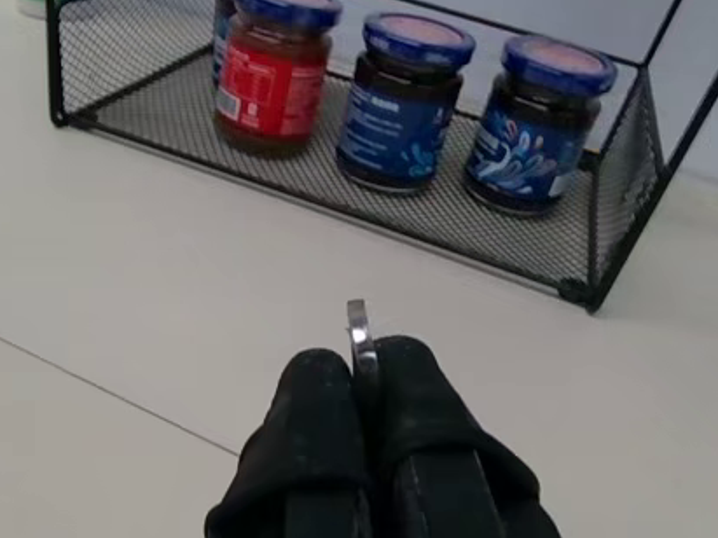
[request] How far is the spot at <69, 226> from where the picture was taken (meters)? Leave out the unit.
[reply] 0.297
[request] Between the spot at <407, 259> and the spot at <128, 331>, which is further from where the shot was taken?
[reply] spot at <407, 259>
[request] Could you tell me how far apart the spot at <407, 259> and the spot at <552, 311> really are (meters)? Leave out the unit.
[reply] 0.071
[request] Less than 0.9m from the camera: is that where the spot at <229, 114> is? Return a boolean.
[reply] true
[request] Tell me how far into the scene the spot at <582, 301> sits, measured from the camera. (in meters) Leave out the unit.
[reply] 0.338
